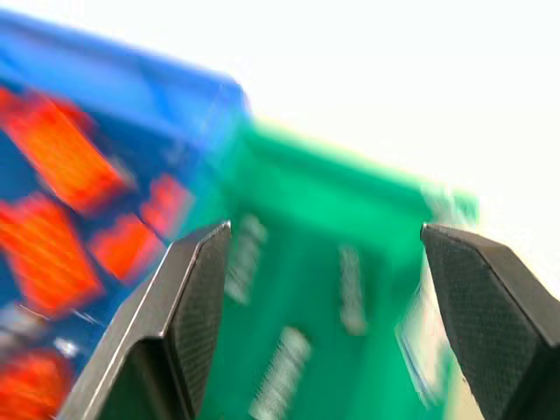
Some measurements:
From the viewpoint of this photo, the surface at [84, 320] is 7 inches away.
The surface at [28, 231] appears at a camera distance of 8 inches.
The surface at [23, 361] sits 7 inches from the camera.
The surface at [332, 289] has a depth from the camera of 8 inches.
